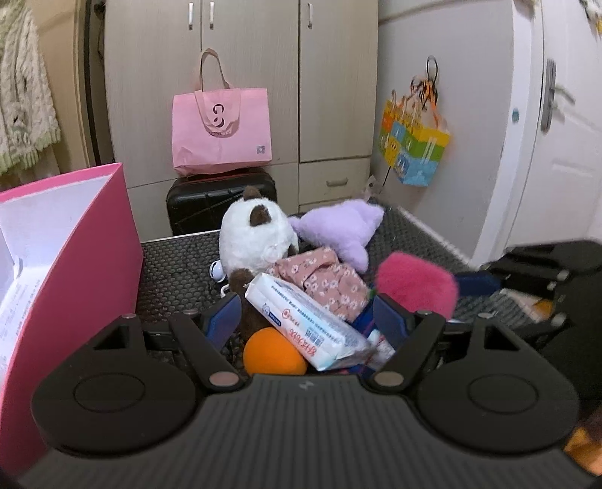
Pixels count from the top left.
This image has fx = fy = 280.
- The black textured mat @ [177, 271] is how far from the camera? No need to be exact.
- 27cm.
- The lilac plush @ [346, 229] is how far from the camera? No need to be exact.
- 28cm.
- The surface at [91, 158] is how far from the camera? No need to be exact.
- 88cm.
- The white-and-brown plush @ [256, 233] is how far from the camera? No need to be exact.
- 23cm.
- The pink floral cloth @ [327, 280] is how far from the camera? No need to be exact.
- 20cm.
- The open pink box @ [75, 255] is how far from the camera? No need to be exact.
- 12cm.
